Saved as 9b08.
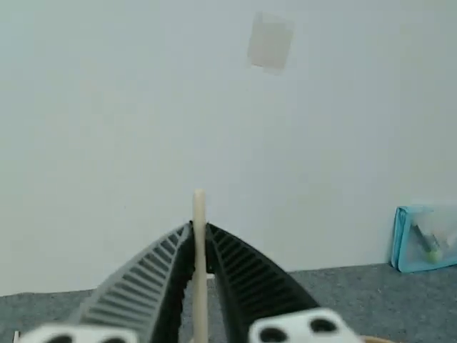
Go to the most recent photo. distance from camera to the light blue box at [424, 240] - 58 cm.
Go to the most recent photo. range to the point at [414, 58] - 48 cm.
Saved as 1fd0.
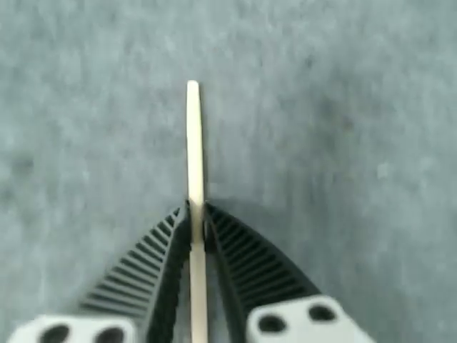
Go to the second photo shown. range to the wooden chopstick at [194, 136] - 13 cm.
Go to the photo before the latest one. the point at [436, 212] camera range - 57 cm.
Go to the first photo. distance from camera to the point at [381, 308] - 47 cm.
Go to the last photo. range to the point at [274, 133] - 14 cm.
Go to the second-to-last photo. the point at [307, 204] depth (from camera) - 52 cm.
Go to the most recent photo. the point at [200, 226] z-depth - 12 cm.
